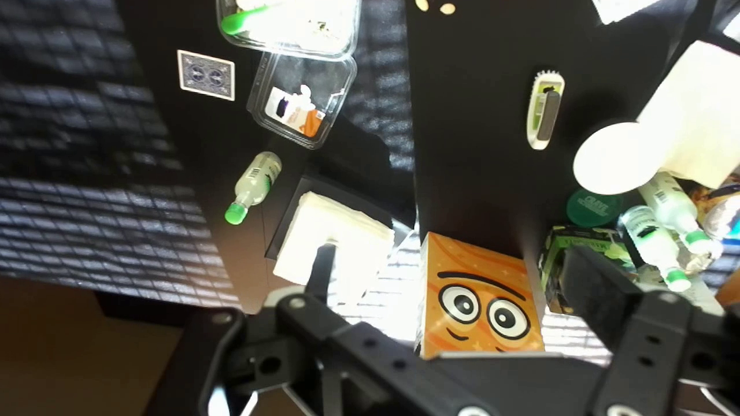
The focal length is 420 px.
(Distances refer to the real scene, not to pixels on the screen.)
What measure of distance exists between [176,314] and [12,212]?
491 mm

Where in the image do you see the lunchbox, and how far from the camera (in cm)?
[306,52], 57.9 cm

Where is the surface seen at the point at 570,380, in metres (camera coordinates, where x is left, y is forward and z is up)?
(-0.041, 0.088, -0.035)

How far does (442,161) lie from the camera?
717 millimetres

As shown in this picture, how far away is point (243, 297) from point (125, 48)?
569mm

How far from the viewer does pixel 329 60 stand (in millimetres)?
637

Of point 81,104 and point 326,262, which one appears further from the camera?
point 81,104

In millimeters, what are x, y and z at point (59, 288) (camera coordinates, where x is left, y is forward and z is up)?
(939, 1275, -236)

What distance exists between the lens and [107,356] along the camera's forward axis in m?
1.200

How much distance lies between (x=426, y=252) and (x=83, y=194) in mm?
700

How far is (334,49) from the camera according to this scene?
570 mm

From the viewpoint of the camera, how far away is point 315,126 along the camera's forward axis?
0.705m

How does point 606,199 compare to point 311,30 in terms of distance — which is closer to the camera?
point 311,30

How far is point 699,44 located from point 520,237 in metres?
0.387

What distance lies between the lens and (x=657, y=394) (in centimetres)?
7.4

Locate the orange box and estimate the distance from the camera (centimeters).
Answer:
[480, 303], 71.5 centimeters

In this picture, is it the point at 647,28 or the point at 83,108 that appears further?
the point at 83,108

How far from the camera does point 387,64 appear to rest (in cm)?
63.0

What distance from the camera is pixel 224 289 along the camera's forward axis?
3.225 ft
